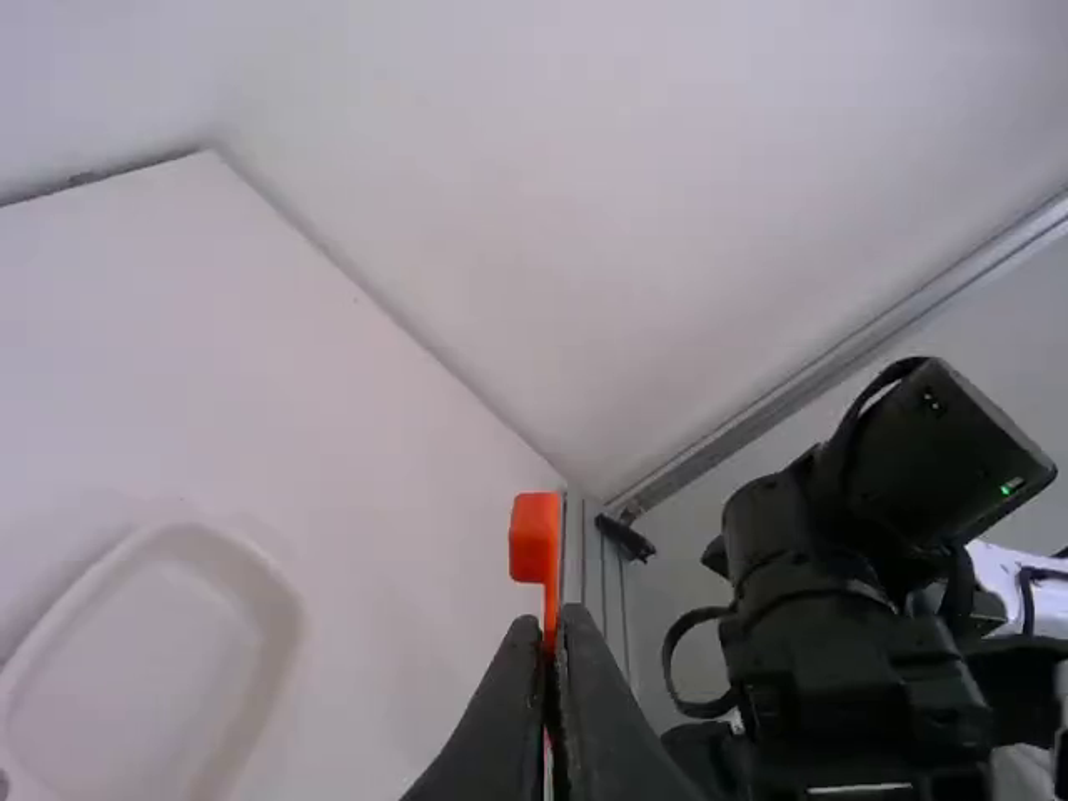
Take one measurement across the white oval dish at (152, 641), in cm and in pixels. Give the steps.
True size ≈ 14.9 cm
Edges: (44, 617), (260, 730)
Size in the image = sqrt((260 - 44)^2 + (730 - 617)^2) = 244 px
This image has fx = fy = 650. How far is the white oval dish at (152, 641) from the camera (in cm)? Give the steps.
Distance = focal length * true size / size in the image = 650 * 14.9 / 244 = 39.7 cm
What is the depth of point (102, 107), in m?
0.586
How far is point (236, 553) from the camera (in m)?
0.474
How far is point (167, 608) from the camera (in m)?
0.443
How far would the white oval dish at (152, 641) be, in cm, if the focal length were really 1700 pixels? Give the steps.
Distance = focal length * true size / size in the image = 1700 * 14.9 / 244 = 103.8 cm
